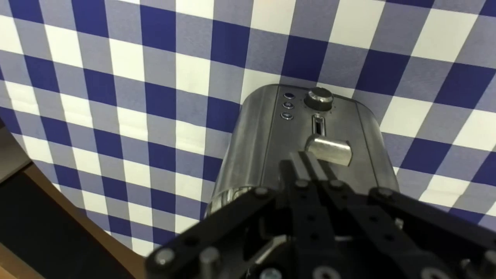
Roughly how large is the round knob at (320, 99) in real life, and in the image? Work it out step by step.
Actual span: about 2.5 cm
Endpoints: (305, 95), (332, 102)
Span in pixels = sqrt((332 - 305)^2 + (102 - 95)^2) = 28 px
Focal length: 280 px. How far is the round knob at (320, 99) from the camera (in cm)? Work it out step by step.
Distance = focal length * actual span / span in pixels = 280 * 2.5 / 28 = 25.0 cm
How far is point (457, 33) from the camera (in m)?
0.27
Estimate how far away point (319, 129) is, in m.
0.24
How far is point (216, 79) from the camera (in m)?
0.33
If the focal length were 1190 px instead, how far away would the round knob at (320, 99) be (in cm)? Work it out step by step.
Distance = focal length * actual span / span in pixels = 1190 * 2.5 / 28 = 106.2 cm
